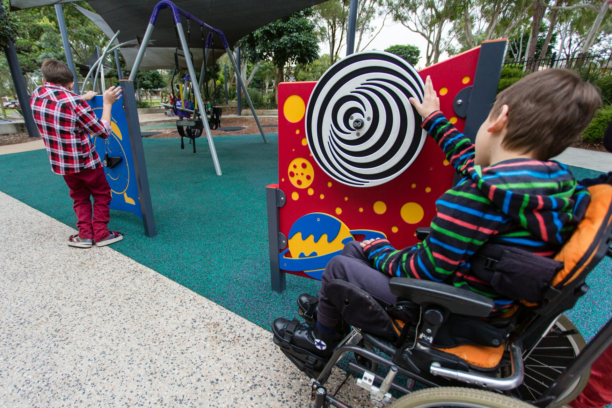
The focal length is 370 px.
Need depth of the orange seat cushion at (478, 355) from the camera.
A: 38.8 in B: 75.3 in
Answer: A: 38.8 in
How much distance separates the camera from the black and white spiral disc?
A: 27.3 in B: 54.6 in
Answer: B: 54.6 in
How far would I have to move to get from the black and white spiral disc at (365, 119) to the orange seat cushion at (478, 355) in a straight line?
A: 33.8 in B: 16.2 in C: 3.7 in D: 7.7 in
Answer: A: 33.8 in
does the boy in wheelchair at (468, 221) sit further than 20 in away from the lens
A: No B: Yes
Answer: B: Yes
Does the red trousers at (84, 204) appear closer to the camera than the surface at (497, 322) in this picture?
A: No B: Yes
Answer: A: No
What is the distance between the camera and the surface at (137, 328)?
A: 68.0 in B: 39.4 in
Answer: A: 68.0 in
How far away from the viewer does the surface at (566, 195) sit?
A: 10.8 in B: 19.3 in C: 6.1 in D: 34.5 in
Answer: D: 34.5 in
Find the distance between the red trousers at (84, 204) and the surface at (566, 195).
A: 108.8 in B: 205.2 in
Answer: A: 108.8 in
